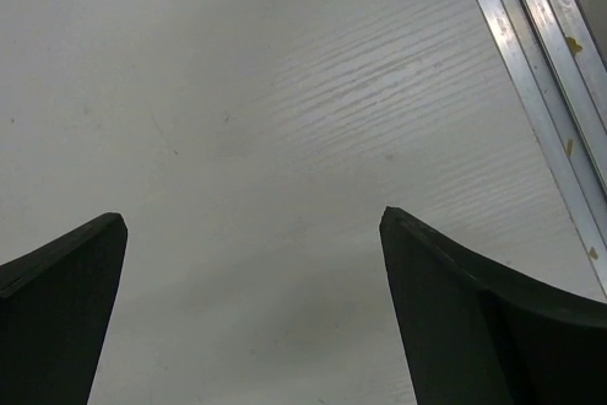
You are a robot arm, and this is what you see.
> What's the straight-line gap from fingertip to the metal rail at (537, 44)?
Around 18.8 cm
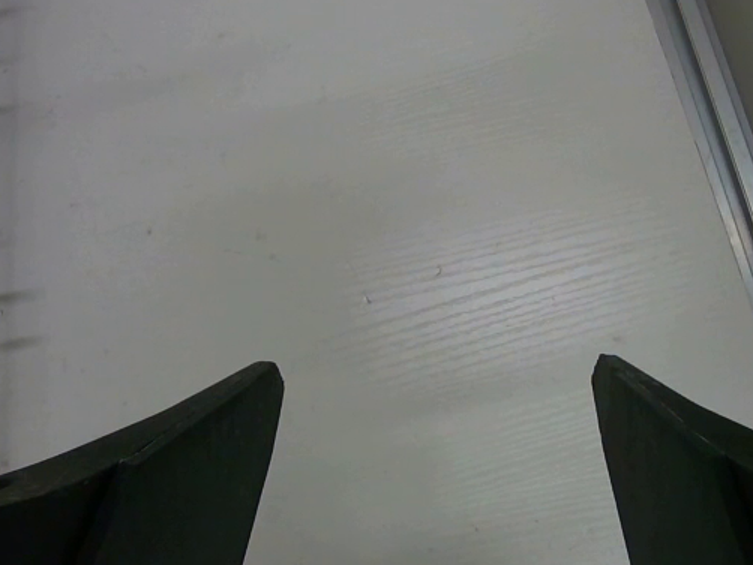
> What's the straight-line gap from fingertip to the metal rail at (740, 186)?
Around 23.6 cm
